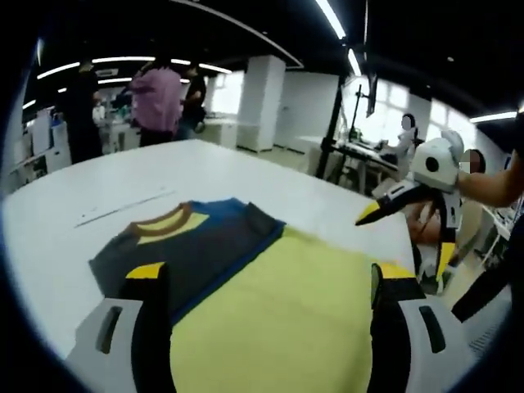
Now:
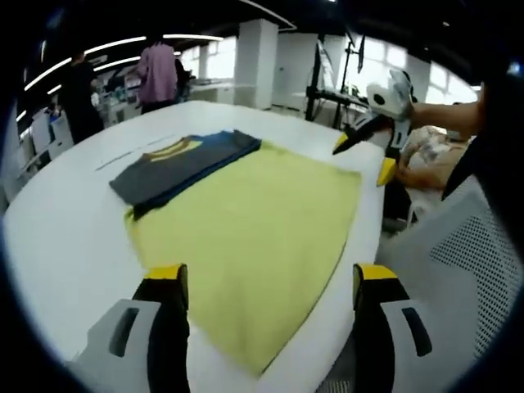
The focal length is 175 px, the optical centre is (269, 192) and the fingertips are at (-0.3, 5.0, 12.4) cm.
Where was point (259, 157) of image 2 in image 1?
[281, 251]
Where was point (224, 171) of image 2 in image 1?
[240, 279]
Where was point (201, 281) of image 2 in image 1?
out of view
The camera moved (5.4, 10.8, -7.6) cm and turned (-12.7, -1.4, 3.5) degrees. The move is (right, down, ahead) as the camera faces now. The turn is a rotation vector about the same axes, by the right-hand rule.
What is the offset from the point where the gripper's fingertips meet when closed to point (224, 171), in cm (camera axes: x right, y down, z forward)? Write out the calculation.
In image 1: (240, 279)
Lens distortion: too large to triangulate
Estimated depth ≈ 30.2 cm
Right of the camera ≈ -7.9 cm
Down from the camera ≈ -3.7 cm
From the fingertips = (right, down, depth) − fingertips = (-7.9, -3.7, 30.2) − (-0.3, 5.0, 12.4) = (-7.6, -8.7, 17.8) cm
Between the fingers? no
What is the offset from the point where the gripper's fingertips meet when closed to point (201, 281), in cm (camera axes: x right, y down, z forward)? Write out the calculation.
In image 1: out of view, so can't triangulate
Estimated depth ≈ 14.4 cm
Right of the camera ≈ -6.5 cm
Down from the camera ≈ 8.6 cm
From the fingertips = (right, down, depth) − fingertips = (-6.5, 8.6, 14.4) − (-0.3, 5.0, 12.4) = (-6.2, 3.6, 2.0) cm
Between the fingers? no
